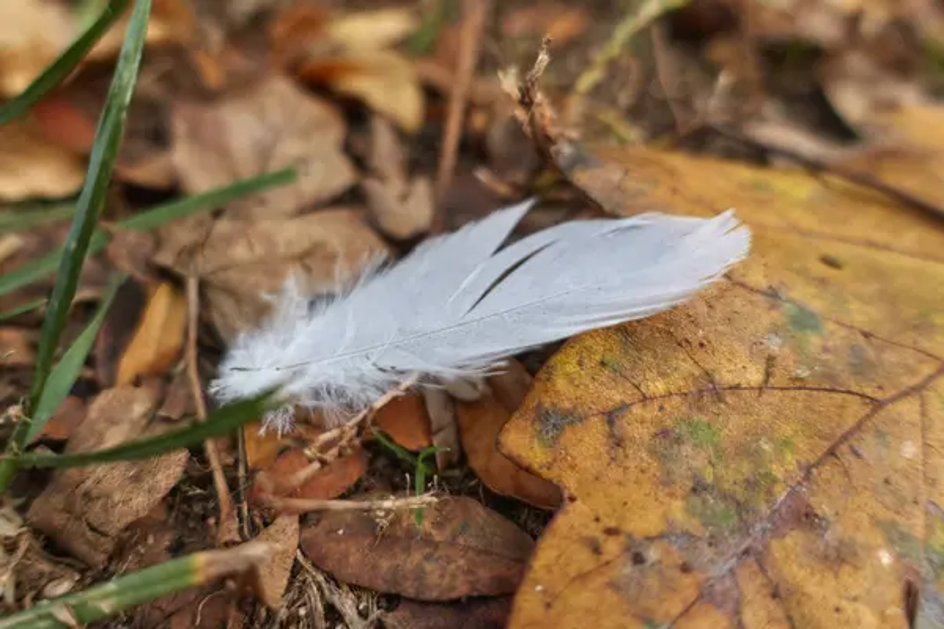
the dry brown leaf near (424, 551) camera depth: 12.5 cm
camera-to-orange leaf near (486, 439) distance: 13.2 cm
direct distance the yellow leaf near (156, 337)–the green grass blade near (161, 441): 3.3 cm
estimated depth of the green grass blade near (161, 441): 11.4 cm
depth reading for the white feather near (475, 302): 13.4 cm
the yellow leaf near (156, 337) depth from viewpoint: 14.4 cm
